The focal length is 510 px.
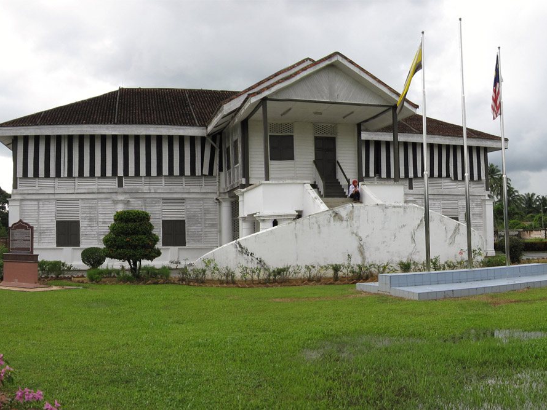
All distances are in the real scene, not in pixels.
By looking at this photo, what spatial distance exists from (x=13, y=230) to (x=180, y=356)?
11700mm

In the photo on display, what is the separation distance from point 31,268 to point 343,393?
41.3 feet

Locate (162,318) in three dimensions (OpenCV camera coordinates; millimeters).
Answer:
(-1878, 1919, 8682)

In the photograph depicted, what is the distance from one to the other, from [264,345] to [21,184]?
2077 cm

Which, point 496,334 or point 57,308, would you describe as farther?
point 57,308

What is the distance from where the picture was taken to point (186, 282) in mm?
15100

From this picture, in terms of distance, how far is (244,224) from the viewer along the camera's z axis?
2001 cm

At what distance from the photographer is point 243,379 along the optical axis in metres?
5.08

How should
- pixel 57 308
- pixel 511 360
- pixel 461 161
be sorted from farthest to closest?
1. pixel 461 161
2. pixel 57 308
3. pixel 511 360

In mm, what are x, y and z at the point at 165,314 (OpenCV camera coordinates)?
(-1919, 1952, 9175)

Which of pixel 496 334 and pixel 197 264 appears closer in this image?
pixel 496 334

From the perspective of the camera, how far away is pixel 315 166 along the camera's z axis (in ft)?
72.4

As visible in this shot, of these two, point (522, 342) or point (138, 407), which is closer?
point (138, 407)

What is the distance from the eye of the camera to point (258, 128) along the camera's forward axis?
70.8ft

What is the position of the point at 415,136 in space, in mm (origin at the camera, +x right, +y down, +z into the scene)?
(7365, -3540, 26601)

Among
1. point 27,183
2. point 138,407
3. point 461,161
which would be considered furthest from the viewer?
point 461,161

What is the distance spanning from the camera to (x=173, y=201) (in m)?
24.1

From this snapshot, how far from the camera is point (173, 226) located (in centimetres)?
2401

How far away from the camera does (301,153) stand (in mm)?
22166

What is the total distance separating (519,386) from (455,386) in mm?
562

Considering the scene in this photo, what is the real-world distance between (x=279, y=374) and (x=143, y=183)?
784 inches

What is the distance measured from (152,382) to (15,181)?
21569 mm

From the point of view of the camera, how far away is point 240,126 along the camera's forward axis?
20.7 meters
